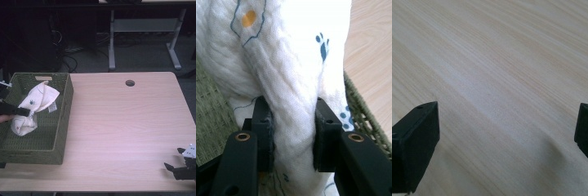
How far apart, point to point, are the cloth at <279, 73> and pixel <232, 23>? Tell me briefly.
That's roughly 36 mm.

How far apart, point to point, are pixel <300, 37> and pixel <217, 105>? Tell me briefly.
That's roughly 207 mm.

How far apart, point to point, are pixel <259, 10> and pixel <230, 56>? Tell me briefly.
That's roughly 29 mm.

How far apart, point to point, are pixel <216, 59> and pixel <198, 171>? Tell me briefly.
That's roughly 59 mm.

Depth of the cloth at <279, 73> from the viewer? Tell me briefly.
Estimated at 80 mm.

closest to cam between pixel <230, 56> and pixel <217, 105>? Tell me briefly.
Pixel <230, 56> sits closer.

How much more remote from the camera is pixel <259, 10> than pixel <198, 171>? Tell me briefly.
Estimated 21 mm.

